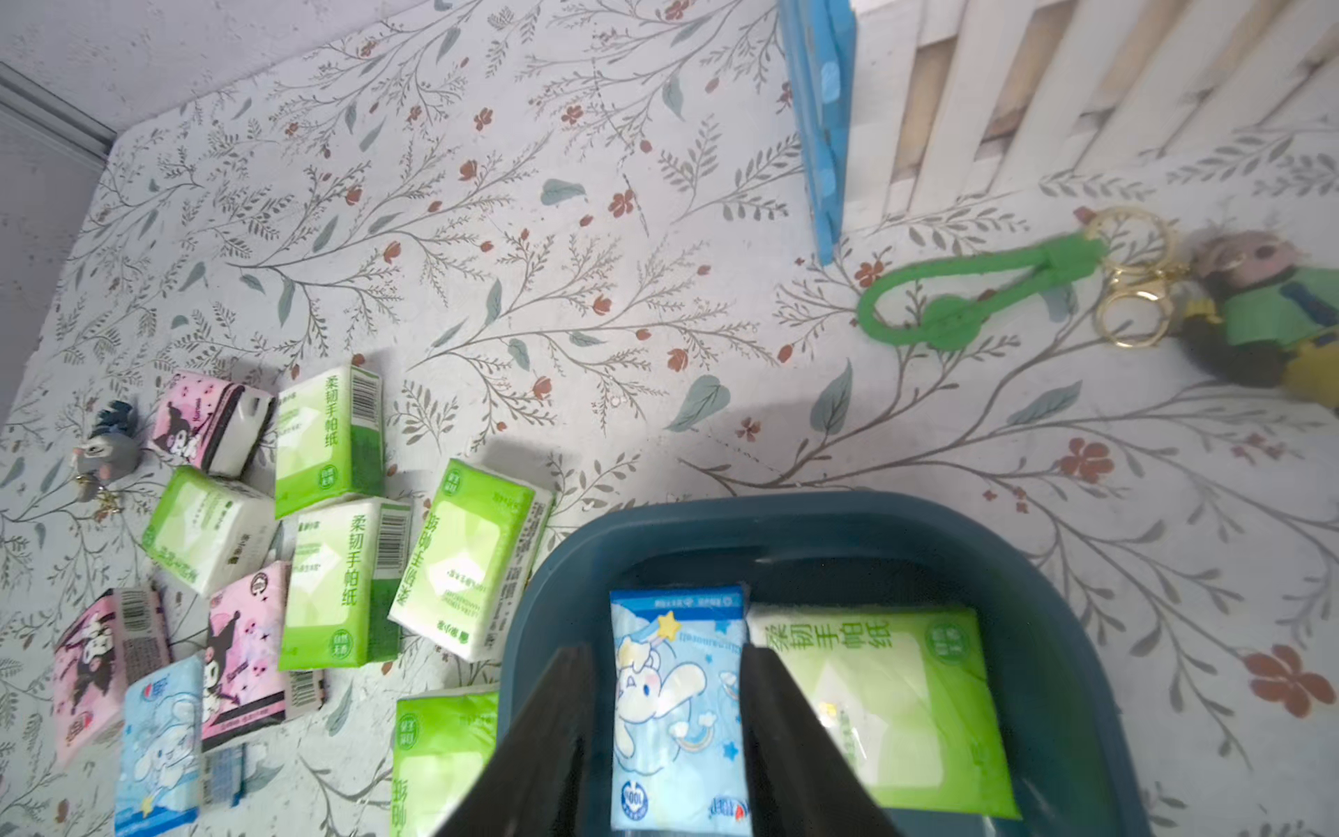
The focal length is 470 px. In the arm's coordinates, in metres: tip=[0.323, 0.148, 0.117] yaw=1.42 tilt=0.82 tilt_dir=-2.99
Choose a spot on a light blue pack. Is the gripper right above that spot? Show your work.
Light blue pack: pixel (681, 789)
Going straight down, the gripper lands at: (732, 632)
Error right in the image ≈ -0.018 m
Error up in the image ≈ -0.045 m
Image right, in the arm's axes = (cos(yaw), sin(yaw)) = (cos(1.42), sin(1.42)) = (0.150, 0.989)
Image up, in the arm's axes = (-sin(yaw), cos(yaw)) = (-0.989, 0.150)
Move = error right · image right + error up · image up = -0.018 · (0.150, 0.989) + (-0.045) · (-0.989, 0.150) = (0.042, -0.025) m
Target = tip + move = (0.323, 0.148) + (0.042, -0.025) = (0.365, 0.123) m
Distance to move = √(0.042² + (-0.025)²) = 0.049 m
Lined up (within 0.02 m)? 0.049 ≥ 0.02, so no
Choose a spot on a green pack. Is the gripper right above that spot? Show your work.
Green pack: pixel (328, 448)
Going straight down, the gripper lands at: (732, 632)
Error right in the image ≈ -0.220 m
Error up in the image ≈ 0.077 m
Image right, in the arm's axes = (cos(yaw), sin(yaw)) = (cos(1.42), sin(1.42)) = (0.150, 0.989)
Image up, in the arm's axes = (-sin(yaw), cos(yaw)) = (-0.989, 0.150)
Move = error right · image right + error up · image up = -0.220 · (0.150, 0.989) + 0.077 · (-0.989, 0.150) = (-0.109, -0.206) m
Target = tip + move = (0.323, 0.148) + (-0.109, -0.206) = (0.214, -0.058) m
Distance to move = √((-0.109)² + (-0.206)²) = 0.233 m
Lined up (within 0.02 m)? 0.233 ≥ 0.02, so no
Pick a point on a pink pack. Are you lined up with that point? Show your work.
Pink pack: pixel (258, 695)
Going straight down, the gripper lands at: (732, 632)
Error right in the image ≈ -0.233 m
Error up in the image ≈ -0.036 m
Image right, in the arm's axes = (cos(yaw), sin(yaw)) = (cos(1.42), sin(1.42)) = (0.150, 0.989)
Image up, in the arm's axes = (-sin(yaw), cos(yaw)) = (-0.989, 0.150)
Move = error right · image right + error up · image up = -0.233 · (0.150, 0.989) + (-0.036) · (-0.989, 0.150) = (0.001, -0.236) m
Target = tip + move = (0.323, 0.148) + (0.001, -0.236) = (0.324, -0.088) m
Distance to move = √(0.001² + (-0.236)²) = 0.236 m
Lined up (within 0.02 m)? 0.236 ≥ 0.02, so no
